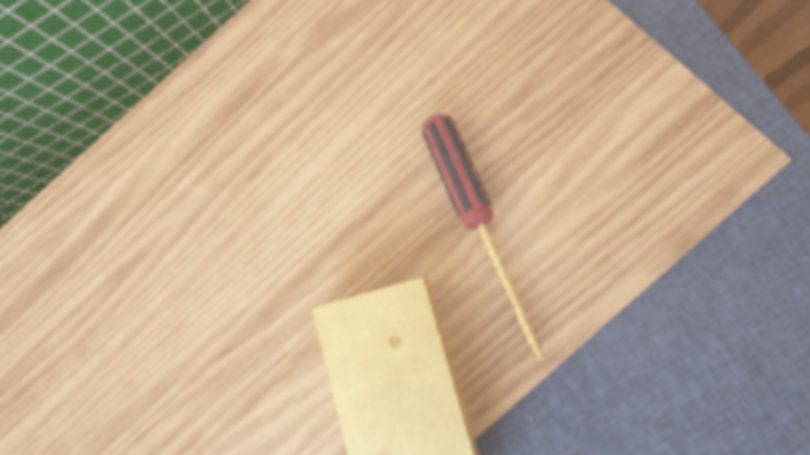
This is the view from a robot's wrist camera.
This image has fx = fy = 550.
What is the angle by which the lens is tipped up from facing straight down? About 10 deg
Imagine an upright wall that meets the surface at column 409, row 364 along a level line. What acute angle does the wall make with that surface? About 90 deg
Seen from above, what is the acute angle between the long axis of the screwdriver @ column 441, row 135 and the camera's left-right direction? About 68 deg
